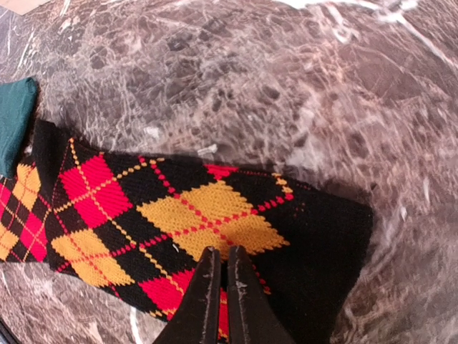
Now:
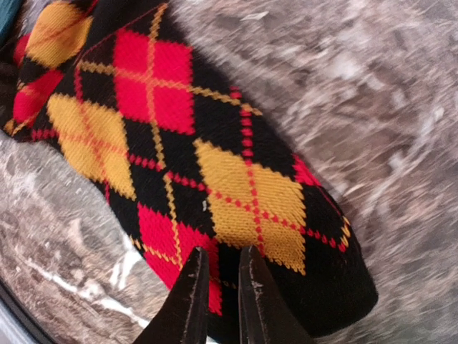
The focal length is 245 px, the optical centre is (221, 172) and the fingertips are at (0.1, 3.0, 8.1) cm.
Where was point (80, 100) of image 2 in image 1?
[68, 235]
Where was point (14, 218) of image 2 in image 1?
[39, 313]
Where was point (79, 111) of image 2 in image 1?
[70, 242]
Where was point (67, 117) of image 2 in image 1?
[68, 250]
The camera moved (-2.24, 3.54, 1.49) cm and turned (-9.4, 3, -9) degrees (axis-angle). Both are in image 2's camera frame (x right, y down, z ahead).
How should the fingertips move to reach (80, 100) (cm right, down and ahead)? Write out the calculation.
Same point in image 1: (68, 235)
Lens distortion: too large to triangulate
Estimated depth: about 10.1 cm
Right of the camera: about -6.8 cm
Down from the camera: about -3.5 cm
From the fingertips = (right, down, depth) - fingertips = (-6.8, -3.5, 10.1) - (0.1, 3.0, 8.1) = (-6.9, -6.5, 2.0) cm
Would closing now pinch that exact spot? no
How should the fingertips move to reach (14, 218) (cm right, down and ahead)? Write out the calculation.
Same point in image 1: (39, 313)
Lens distortion: too large to triangulate
Estimated depth: about 13.9 cm
Right of the camera: about -15.8 cm
Down from the camera: about 3.5 cm
From the fingertips = (right, down, depth) - fingertips = (-15.8, 3.5, 13.9) - (0.1, 3.0, 8.1) = (-15.9, 0.5, 5.8) cm
Would closing now pinch that exact spot? no
